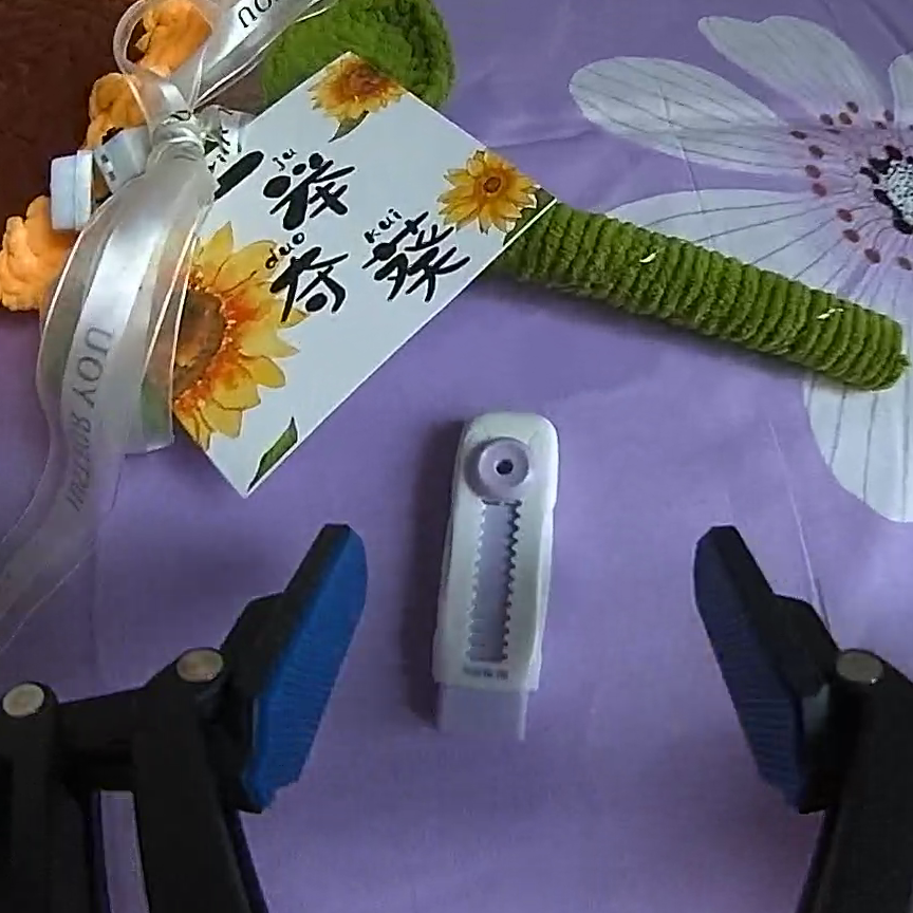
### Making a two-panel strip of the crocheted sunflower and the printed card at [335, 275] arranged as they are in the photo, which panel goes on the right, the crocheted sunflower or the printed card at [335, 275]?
the printed card

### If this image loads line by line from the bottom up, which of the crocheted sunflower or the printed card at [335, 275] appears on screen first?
the printed card

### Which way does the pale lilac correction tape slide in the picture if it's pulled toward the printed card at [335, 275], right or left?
left

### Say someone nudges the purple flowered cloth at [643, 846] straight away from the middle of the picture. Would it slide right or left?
right

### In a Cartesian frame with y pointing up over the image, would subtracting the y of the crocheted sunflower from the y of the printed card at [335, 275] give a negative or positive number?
negative

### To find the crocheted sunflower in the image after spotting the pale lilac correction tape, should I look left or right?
left

